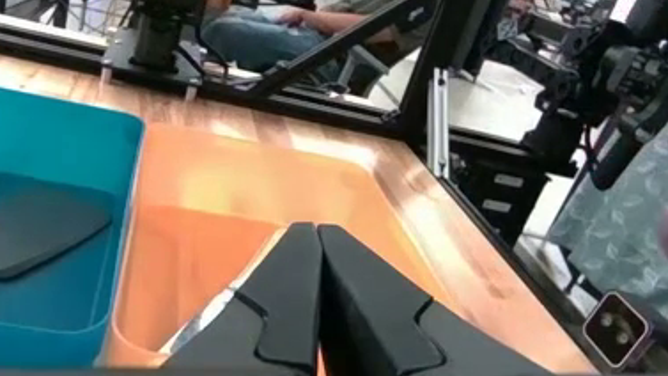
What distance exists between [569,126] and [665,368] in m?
0.48

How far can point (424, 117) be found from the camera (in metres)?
0.87

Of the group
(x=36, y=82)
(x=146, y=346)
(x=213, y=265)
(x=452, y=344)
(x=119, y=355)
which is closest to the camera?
(x=452, y=344)

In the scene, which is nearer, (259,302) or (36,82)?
(259,302)

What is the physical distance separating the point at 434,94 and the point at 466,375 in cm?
80.5

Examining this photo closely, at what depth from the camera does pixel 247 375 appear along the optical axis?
3.7 centimetres

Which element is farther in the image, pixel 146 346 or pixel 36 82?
pixel 36 82

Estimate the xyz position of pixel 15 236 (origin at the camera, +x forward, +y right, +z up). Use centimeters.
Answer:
(36.0, -21.3, -3.3)

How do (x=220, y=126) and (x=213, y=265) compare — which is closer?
(x=213, y=265)

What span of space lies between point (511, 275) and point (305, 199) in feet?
0.72

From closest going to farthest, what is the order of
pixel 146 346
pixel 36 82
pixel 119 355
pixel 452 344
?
pixel 452 344 < pixel 119 355 < pixel 146 346 < pixel 36 82

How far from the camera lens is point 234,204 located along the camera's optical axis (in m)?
0.50

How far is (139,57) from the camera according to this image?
701mm

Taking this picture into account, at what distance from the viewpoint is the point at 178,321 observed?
349 millimetres

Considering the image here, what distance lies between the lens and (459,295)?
0.52m

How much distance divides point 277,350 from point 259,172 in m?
0.44

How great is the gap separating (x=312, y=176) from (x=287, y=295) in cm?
43.1

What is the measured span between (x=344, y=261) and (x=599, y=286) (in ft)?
6.13

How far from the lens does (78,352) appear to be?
0.24 meters

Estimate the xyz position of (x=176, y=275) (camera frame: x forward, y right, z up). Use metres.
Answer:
(0.392, -0.110, -0.061)

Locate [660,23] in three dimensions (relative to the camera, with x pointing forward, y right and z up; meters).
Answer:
(0.749, 0.400, 0.204)

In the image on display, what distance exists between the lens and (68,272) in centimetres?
35.9

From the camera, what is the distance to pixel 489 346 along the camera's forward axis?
0.07m
